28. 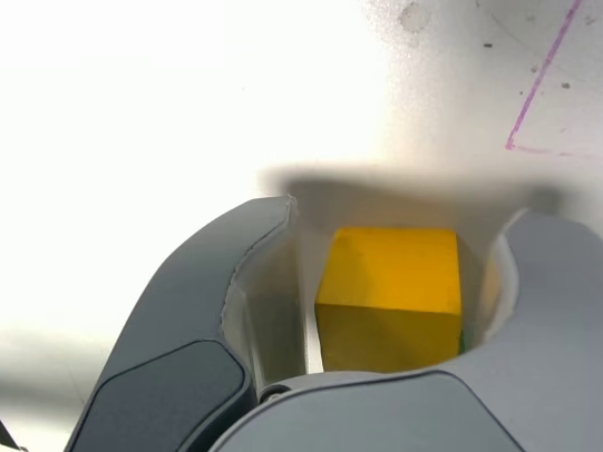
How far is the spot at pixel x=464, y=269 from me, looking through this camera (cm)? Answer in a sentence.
The spot at pixel x=464, y=269 is at a depth of 15.3 cm.
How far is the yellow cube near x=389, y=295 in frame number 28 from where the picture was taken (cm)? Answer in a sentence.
The yellow cube near x=389, y=295 in frame number 28 appears at a camera distance of 12.1 cm.
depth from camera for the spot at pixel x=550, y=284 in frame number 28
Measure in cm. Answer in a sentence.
The distance between the lens and the spot at pixel x=550, y=284 in frame number 28 is 7.6 cm.
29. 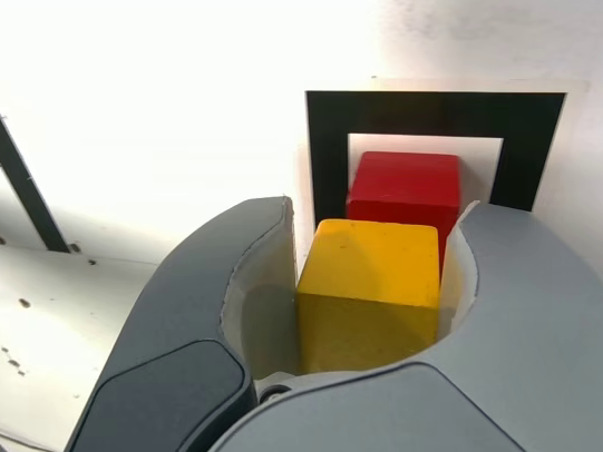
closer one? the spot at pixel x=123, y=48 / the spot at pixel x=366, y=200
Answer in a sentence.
Comparing the spot at pixel x=123, y=48 and the spot at pixel x=366, y=200, the smaller distance from the camera belongs to the spot at pixel x=366, y=200.
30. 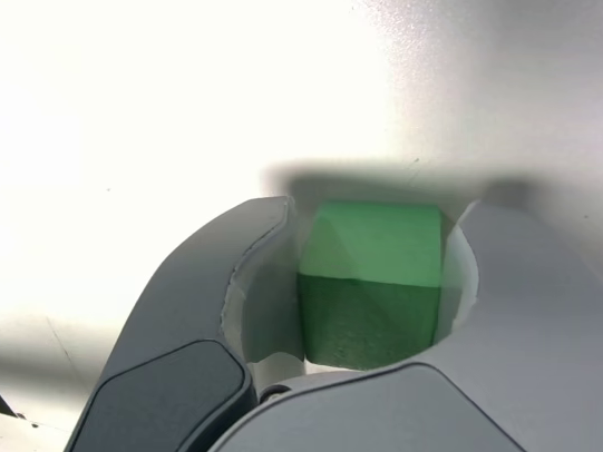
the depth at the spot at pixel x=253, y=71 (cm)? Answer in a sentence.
The z-distance from the camera to the spot at pixel x=253, y=71 is 13.2 cm.
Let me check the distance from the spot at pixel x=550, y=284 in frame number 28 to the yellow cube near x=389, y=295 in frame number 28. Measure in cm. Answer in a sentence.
The distance of the spot at pixel x=550, y=284 in frame number 28 from the yellow cube near x=389, y=295 in frame number 28 is about 5.0 cm.
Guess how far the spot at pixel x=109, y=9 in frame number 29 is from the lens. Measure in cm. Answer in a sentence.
The depth of the spot at pixel x=109, y=9 in frame number 29 is 18.2 cm.
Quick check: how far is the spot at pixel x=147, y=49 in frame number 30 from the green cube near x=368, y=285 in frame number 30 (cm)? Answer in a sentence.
Taking depth into account, the spot at pixel x=147, y=49 in frame number 30 and the green cube near x=368, y=285 in frame number 30 are 9.9 cm apart.
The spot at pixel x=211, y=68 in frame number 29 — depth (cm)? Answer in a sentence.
Measured from the camera, the spot at pixel x=211, y=68 in frame number 29 is 18.7 cm away.
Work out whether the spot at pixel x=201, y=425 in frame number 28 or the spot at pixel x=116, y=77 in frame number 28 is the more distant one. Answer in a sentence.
When the spot at pixel x=201, y=425 in frame number 28 and the spot at pixel x=116, y=77 in frame number 28 are compared by camera distance, the farther is the spot at pixel x=116, y=77 in frame number 28.
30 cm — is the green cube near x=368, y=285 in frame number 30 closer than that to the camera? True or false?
True.
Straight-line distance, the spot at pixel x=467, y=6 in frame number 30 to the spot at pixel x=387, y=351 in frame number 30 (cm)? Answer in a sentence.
Measured in 3D, the distance from the spot at pixel x=467, y=6 in frame number 30 to the spot at pixel x=387, y=351 in frame number 30 is 9.2 cm.
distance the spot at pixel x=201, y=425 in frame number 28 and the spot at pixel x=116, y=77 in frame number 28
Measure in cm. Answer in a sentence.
Measured point to point, the spot at pixel x=201, y=425 in frame number 28 and the spot at pixel x=116, y=77 in frame number 28 are 12.4 cm apart.
